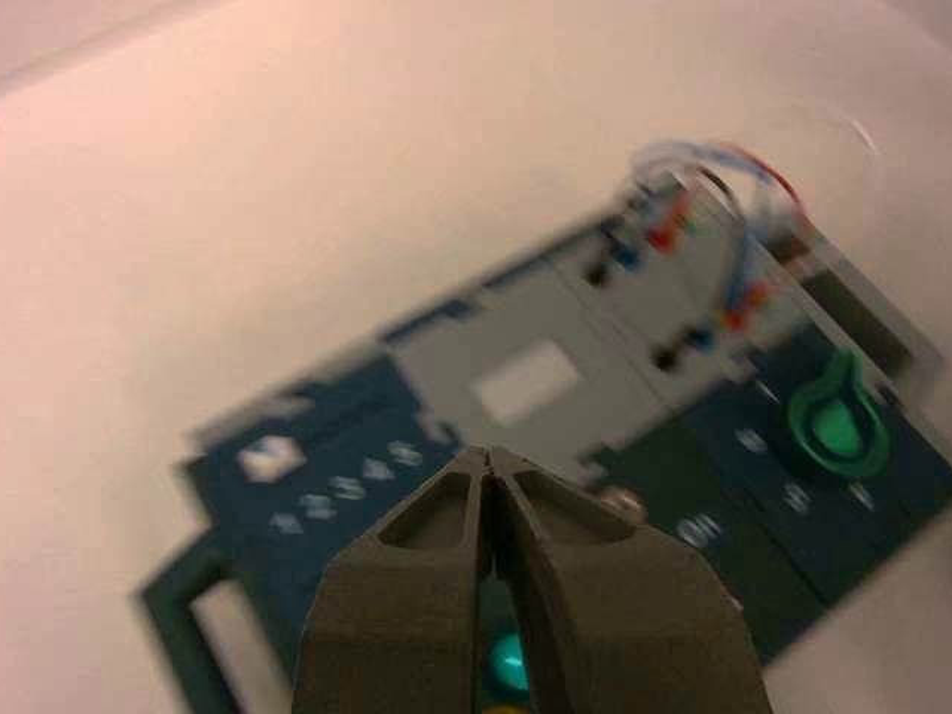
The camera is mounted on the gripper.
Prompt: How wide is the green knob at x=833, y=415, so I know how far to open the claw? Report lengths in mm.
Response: 41 millimetres

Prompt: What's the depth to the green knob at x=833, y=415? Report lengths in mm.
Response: 296 millimetres

